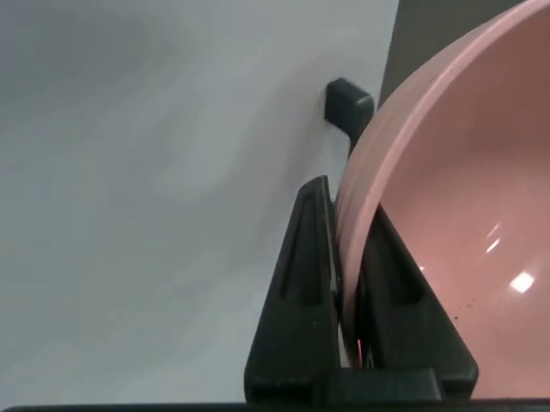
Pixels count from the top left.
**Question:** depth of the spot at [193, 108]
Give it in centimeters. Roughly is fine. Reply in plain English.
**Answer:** I'd say 14cm.

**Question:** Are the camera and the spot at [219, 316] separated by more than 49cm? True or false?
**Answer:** false

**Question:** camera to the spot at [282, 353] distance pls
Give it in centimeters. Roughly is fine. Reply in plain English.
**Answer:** The spot at [282, 353] sits about 7cm away.

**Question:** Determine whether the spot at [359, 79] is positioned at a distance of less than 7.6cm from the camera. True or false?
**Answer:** false

